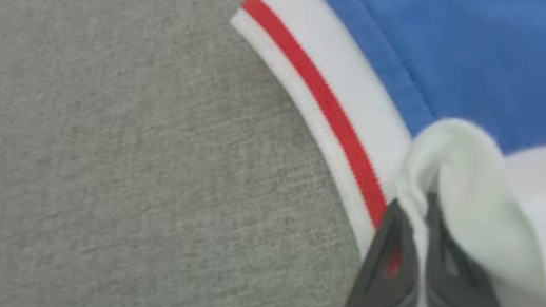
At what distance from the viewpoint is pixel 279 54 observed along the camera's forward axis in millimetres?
119

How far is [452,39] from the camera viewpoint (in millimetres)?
109

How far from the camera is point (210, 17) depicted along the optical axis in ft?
0.495

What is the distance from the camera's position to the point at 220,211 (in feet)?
0.373

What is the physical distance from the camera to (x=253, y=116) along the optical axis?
0.405ft

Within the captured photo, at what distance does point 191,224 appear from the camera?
116 millimetres

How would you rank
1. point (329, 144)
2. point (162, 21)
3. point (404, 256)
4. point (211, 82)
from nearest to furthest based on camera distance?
1. point (404, 256)
2. point (329, 144)
3. point (211, 82)
4. point (162, 21)

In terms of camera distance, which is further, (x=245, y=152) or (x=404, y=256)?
(x=245, y=152)

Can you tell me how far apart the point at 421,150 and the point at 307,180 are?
25mm

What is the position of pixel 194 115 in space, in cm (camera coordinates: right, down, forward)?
(-1.8, -0.9, 13.2)

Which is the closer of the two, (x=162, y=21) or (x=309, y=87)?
(x=309, y=87)

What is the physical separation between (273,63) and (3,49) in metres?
0.115

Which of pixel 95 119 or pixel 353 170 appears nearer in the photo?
pixel 353 170

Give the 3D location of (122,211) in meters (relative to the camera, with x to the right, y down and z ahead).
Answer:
(-0.033, 0.013, 0.126)

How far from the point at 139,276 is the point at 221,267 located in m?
0.019

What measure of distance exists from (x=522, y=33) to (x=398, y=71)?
0.091ft

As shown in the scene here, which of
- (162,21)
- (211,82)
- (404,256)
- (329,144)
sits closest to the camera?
(404,256)

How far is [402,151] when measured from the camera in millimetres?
103

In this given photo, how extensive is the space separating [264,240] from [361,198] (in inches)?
0.83

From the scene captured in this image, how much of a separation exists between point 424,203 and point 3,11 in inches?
7.01

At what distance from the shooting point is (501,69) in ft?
0.334

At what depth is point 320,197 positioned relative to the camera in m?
0.104

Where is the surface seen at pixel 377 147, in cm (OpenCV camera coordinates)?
(2.1, -0.1, 10.4)
